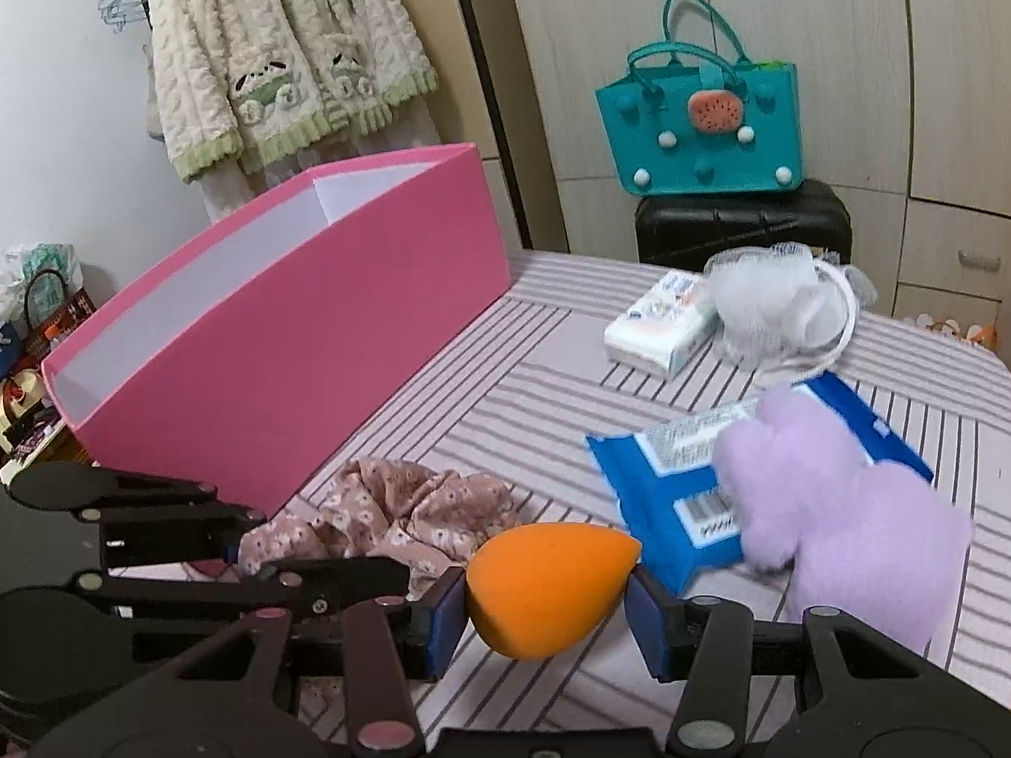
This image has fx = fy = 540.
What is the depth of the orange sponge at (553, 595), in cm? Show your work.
Real span ~ 3.5 cm
Opposite edges: (553, 522), (553, 655)
Apparent span = 655 - 522 = 133 px
Distance = focal length * real span / apparent span = 540 * 3.5 / 133 = 14.2 cm
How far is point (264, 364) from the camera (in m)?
0.231
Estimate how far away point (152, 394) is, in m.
0.186
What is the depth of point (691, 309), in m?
0.281
